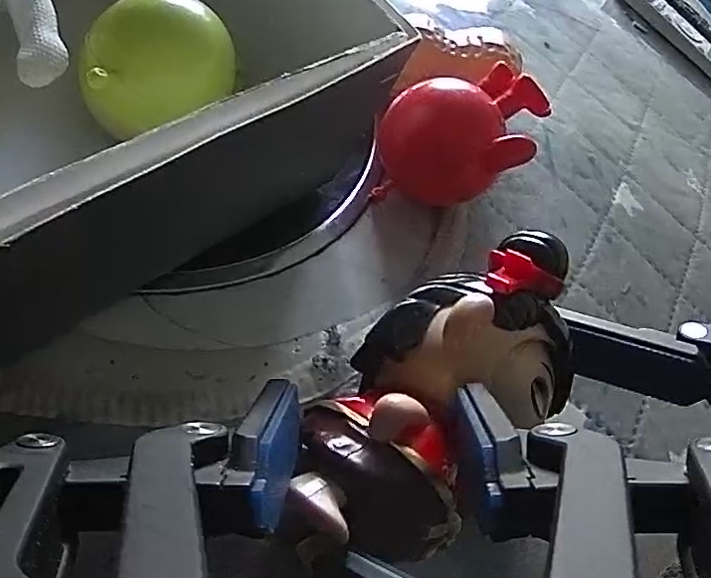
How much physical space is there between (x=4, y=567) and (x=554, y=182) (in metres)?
0.302

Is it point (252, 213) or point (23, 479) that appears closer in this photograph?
point (23, 479)

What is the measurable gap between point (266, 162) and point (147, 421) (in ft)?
0.241

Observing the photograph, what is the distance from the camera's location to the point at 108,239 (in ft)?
0.495

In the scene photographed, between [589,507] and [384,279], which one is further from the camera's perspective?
[384,279]

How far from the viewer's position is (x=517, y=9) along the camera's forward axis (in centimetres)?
43.4

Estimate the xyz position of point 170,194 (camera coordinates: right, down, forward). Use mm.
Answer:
(-41, -20, 159)

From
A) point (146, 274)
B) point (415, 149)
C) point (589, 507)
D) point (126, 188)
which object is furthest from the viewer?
point (415, 149)

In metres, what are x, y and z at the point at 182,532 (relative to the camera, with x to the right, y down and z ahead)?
(-0.019, 0.028, 0.080)

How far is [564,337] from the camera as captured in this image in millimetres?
187

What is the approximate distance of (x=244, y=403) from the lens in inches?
7.75

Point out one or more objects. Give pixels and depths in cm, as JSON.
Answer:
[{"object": "doll", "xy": [386, 482], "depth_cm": 14.7}]

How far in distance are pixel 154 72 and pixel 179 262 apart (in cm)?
5.5

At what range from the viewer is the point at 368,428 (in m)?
0.153

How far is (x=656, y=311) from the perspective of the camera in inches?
12.13

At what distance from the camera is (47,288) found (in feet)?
0.481

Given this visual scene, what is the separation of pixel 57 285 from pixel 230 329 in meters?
0.068

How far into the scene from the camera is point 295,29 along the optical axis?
0.239 m
